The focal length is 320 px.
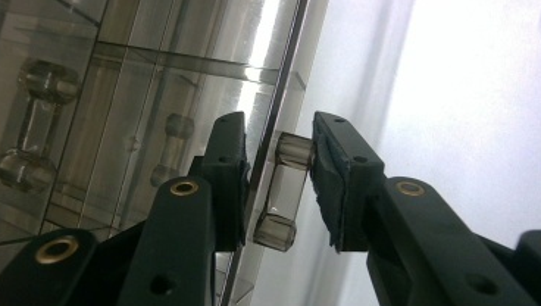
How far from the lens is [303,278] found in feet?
0.49

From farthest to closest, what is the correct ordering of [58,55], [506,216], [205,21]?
[205,21] → [506,216] → [58,55]

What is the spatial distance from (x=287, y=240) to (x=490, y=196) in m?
0.09

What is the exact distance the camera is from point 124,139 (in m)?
0.12

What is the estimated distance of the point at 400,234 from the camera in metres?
0.07

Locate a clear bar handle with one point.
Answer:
(282,197)

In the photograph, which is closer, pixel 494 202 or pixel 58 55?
pixel 58 55

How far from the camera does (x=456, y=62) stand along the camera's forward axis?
141 millimetres

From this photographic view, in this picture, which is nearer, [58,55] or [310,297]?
[58,55]

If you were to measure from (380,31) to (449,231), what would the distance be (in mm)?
115

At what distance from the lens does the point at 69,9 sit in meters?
0.09

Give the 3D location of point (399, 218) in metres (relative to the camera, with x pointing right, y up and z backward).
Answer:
(0.026, -0.013, -0.066)

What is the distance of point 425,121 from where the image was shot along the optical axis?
14.2 cm

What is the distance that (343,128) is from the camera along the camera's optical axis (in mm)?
96

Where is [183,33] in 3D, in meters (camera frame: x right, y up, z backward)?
(-0.039, 0.054, -0.140)

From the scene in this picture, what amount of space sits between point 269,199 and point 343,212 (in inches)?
0.97

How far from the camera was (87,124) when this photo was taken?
106mm

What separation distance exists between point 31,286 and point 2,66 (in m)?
0.06
